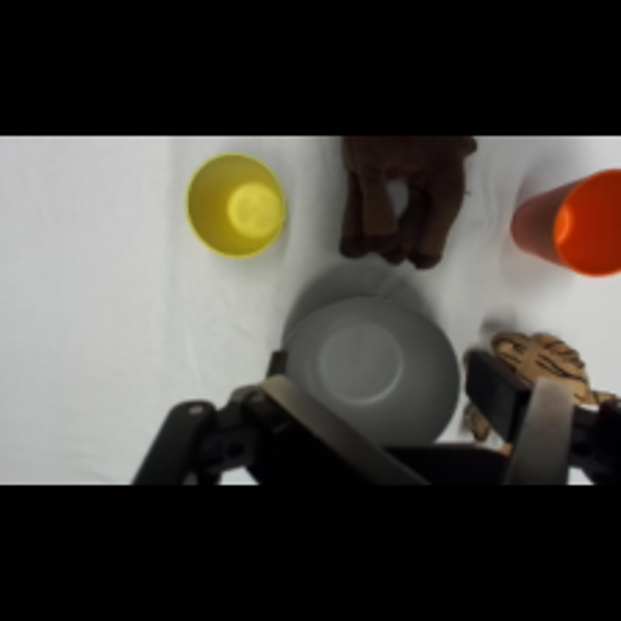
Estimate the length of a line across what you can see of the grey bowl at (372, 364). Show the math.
True size ≈ 17.0 cm
Edges: (312, 314), (449, 418)
Size in the image = √((449 − 312)² + (418 − 314)²) = 172 px
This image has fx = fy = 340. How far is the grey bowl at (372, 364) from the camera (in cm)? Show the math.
Depth = focal length × true size / size in the image = 340 × 17.0 / 172 = 33.6 cm
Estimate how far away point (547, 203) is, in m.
0.279
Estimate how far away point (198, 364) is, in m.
0.377
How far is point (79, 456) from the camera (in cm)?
40.9
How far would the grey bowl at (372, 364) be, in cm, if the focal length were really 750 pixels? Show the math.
Depth = focal length × true size / size in the image = 750 × 17.0 / 172 = 74.1 cm
